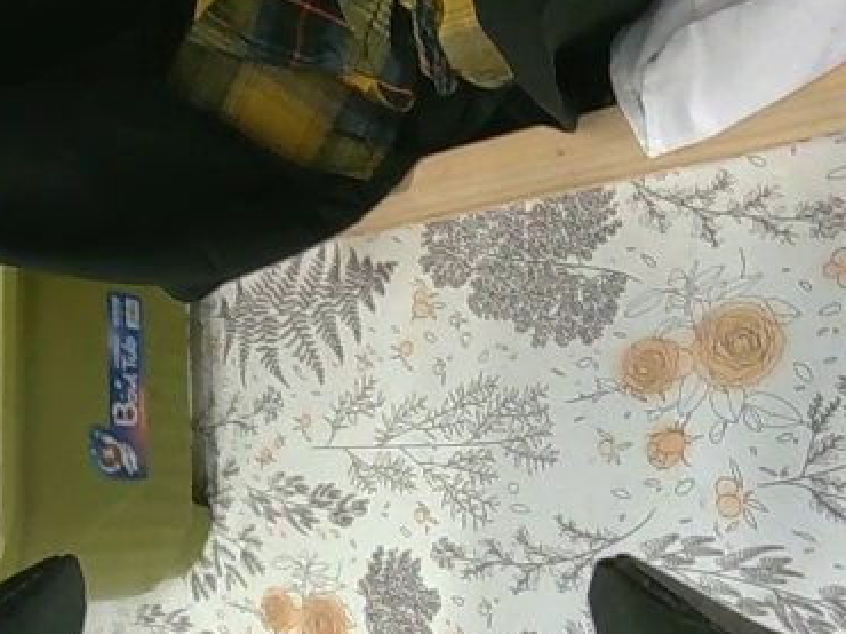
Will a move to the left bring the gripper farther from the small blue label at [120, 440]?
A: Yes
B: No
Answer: B
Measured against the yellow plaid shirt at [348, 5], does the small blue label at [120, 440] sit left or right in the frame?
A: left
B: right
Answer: A
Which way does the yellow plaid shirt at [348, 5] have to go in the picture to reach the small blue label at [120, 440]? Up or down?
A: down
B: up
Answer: A
